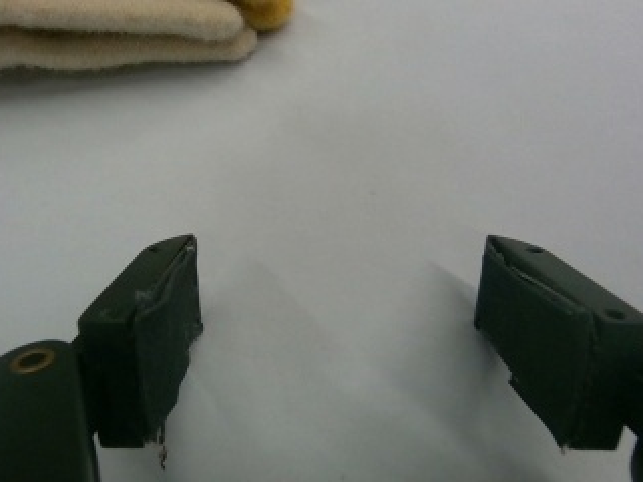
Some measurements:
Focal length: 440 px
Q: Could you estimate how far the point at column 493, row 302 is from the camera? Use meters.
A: 0.086
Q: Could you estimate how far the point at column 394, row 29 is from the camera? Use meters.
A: 0.164
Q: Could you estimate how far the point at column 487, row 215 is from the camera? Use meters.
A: 0.125
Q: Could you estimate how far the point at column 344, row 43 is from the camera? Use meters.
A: 0.159
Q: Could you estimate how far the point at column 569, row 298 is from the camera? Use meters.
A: 0.067
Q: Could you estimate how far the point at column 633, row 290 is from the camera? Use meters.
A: 0.116
